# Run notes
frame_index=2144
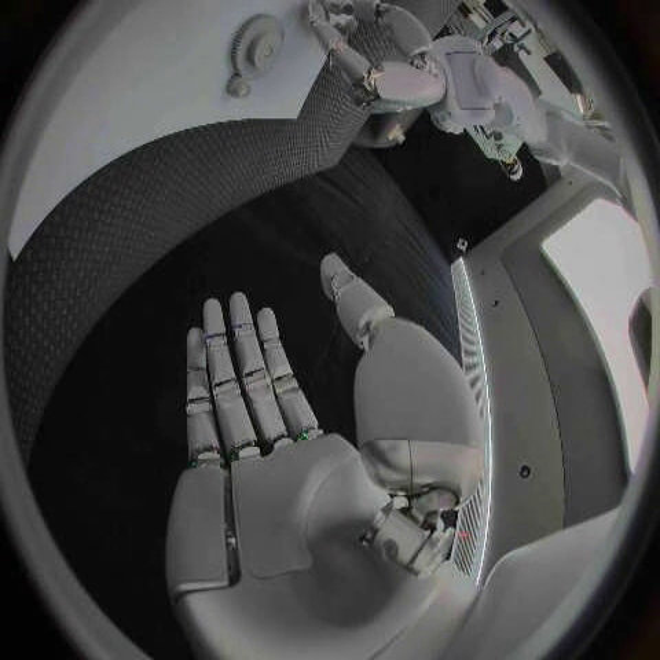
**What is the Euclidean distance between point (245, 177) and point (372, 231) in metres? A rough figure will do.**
1.3

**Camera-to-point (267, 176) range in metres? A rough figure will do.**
0.3

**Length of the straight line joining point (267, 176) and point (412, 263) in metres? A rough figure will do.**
1.7

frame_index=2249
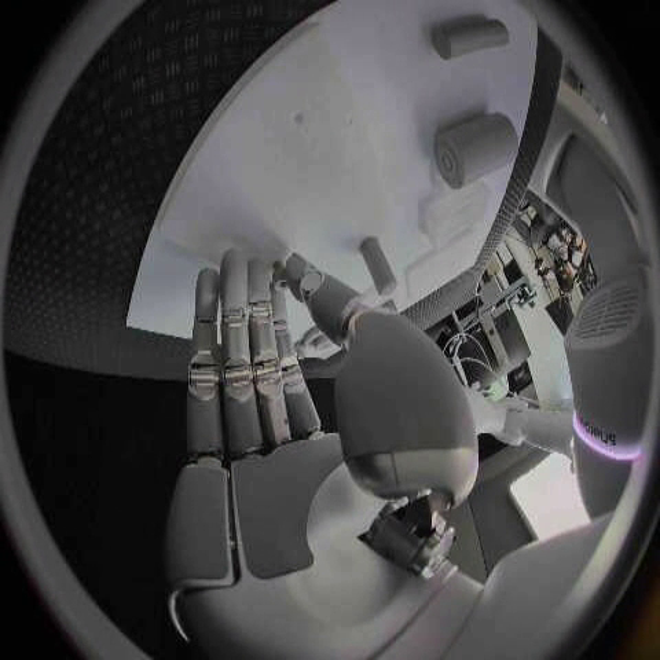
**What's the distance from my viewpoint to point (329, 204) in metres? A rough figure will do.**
0.1

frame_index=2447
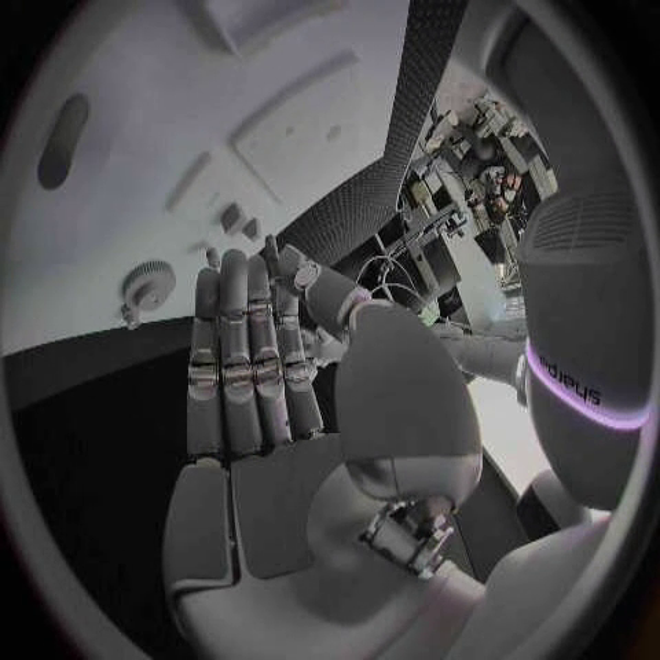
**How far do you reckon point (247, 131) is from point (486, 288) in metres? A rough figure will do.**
4.0

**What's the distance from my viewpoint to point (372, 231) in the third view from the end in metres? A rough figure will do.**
1.4

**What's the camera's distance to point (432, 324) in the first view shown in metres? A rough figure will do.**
1.6

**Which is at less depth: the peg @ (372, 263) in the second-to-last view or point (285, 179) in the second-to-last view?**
point (285, 179) in the second-to-last view

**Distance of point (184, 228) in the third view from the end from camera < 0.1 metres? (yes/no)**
no

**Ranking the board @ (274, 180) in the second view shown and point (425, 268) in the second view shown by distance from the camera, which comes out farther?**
point (425, 268) in the second view shown

